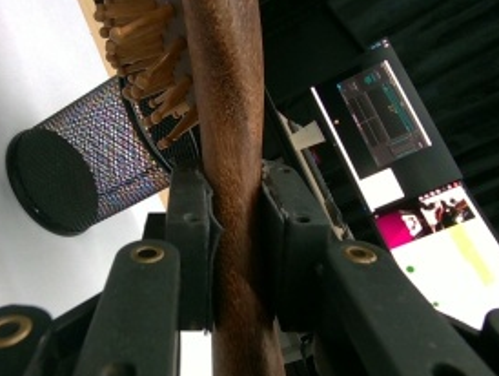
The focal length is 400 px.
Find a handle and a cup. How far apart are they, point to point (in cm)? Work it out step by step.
Handle: pixel (232, 225), depth ≈ 8.7 cm
Cup: pixel (86, 170), depth ≈ 23.5 cm
Gap in the image plane ≈ 7.4 cm
Depth gap = 23.5 − 8.7 = 14.8 cm
Straight-line distance = √(gap in the image plane² + depth gap²) = √(7.4² + 14.8²) = 16.5 cm
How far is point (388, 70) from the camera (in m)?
1.529
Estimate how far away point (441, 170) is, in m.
1.487
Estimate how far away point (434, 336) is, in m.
0.050
